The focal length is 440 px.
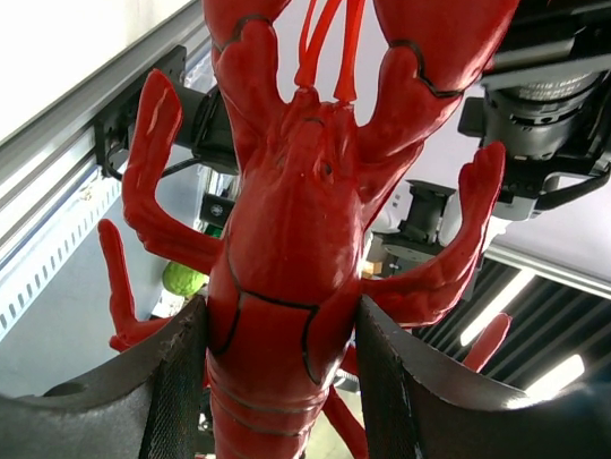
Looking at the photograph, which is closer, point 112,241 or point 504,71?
point 112,241

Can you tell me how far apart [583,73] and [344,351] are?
15.9 centimetres

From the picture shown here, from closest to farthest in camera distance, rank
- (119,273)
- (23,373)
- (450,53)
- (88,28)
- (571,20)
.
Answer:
(450,53)
(119,273)
(571,20)
(88,28)
(23,373)

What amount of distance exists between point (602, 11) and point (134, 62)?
1.289 feet

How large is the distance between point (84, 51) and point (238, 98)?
0.284 metres

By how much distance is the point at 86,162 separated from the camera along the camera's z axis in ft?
1.306

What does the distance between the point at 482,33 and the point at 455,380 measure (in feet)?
0.260

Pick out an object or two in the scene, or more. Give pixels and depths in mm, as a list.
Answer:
- crab (301, 235): 115 mm

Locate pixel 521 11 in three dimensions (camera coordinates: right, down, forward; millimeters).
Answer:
(88, -89, 186)

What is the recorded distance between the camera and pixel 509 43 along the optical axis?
189 millimetres

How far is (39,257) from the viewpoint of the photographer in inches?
14.14

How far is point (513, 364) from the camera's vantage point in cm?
302.4

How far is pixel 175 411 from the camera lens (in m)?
0.090

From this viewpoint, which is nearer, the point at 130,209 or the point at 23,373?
the point at 130,209

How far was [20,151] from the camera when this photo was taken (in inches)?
11.90

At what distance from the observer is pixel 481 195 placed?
0.140 meters

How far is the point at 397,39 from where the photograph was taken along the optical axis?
0.111m

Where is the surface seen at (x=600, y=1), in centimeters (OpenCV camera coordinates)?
(11.3, -8.7, 17.6)
